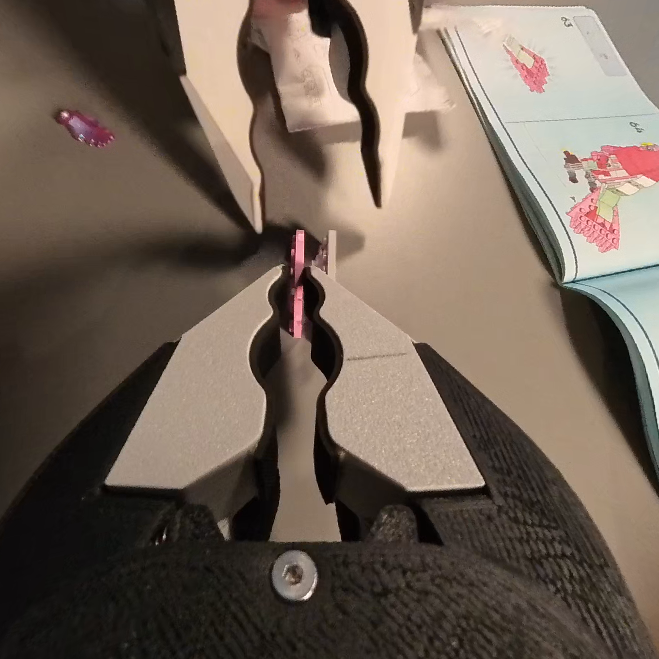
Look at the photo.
The photo places the surface at <359, 528> at a depth of 149 millimeters.
The distance between the camera and the surface at <562, 90> comes out to 246 millimeters.
The estimated distance from the surface at <651, 410> to the surface at <85, 381> is 228 millimeters.
In camera coordinates, the surface at <315, 77> has a depth of 204 millimeters.
In terms of distance to the camera, between the surface at <85, 381> and the surface at <252, 73> the larger belongs to the surface at <252, 73>.
